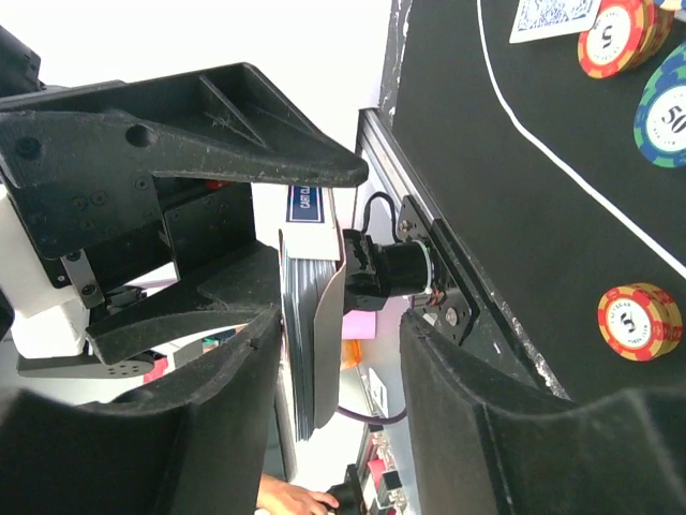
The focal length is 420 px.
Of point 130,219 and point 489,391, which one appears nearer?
point 489,391

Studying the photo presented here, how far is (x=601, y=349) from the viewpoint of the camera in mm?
265

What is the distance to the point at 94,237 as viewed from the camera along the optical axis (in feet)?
0.56

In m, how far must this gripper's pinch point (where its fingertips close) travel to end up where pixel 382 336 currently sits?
0.61

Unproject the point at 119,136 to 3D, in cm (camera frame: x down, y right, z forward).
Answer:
(-4.2, -7.5, 14.0)

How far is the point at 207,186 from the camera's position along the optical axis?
0.680ft

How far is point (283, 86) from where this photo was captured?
62.0 cm

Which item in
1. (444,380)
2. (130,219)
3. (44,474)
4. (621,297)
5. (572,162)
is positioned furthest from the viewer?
(572,162)

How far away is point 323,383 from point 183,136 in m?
0.10

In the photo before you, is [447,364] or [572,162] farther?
[572,162]

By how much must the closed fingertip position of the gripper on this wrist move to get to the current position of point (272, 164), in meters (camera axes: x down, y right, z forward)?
(-0.054, -0.024, 0.000)

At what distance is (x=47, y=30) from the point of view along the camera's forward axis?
498 mm

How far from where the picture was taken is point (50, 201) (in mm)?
153

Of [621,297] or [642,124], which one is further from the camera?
[621,297]

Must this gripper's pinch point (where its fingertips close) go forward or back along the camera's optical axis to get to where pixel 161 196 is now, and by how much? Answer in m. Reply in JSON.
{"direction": "forward", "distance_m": 0.039}

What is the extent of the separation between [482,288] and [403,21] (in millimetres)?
327

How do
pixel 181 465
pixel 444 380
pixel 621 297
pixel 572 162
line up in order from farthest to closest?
pixel 572 162
pixel 621 297
pixel 444 380
pixel 181 465

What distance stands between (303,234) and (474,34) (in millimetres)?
319

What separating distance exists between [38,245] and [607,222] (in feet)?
0.95

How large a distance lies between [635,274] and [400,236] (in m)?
0.36

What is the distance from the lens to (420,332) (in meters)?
0.12

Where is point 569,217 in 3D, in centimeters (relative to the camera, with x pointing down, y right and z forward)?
(-3.0, 15.1, 27.8)

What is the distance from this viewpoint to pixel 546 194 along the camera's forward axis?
11.69 inches

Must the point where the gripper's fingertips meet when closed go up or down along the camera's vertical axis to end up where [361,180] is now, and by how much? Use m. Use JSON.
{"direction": "up", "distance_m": 0.050}

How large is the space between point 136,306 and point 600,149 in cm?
26.9

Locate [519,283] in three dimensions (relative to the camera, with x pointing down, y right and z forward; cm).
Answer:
(1.8, 14.3, 34.1)

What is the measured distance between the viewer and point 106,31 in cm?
51.4
